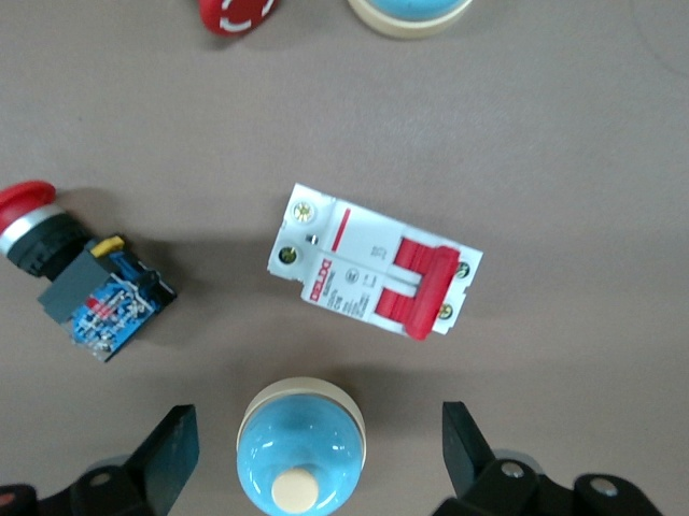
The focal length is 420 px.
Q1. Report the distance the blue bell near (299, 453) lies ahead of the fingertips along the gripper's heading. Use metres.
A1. About 0.011 metres along the axis.

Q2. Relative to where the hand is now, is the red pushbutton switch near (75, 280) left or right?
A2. Left, that's it.

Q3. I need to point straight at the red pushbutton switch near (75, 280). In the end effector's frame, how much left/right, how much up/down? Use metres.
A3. Shift 0.101 metres left and 0.050 metres up.

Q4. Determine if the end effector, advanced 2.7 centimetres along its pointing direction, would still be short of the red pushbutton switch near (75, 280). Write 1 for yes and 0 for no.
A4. 0

